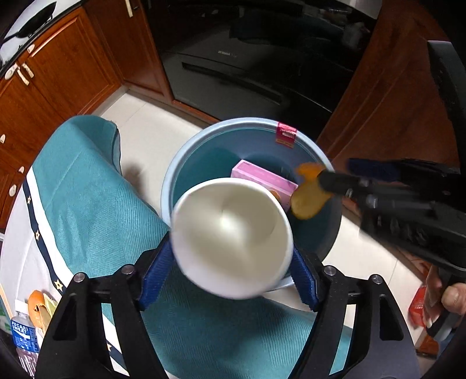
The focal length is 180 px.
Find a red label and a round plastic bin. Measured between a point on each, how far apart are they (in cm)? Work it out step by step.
Red label: pixel (286, 134), depth ≈ 24.8 cm
Round plastic bin: pixel (181, 163), depth ≈ 23.2 cm
Gap in the image plane ≈ 15.7 cm
Depth gap = 24.8 − 23.2 = 1.6 cm
Straight-line distance = √(gap in the image plane² + depth gap²) = √(15.7² + 1.6²) = 15.8 cm
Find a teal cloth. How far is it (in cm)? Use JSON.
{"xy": [87, 189], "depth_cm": 15.8}
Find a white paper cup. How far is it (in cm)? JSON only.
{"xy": [230, 230], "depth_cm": 12.2}
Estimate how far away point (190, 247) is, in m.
0.108
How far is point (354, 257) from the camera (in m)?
0.551
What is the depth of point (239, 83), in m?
0.426
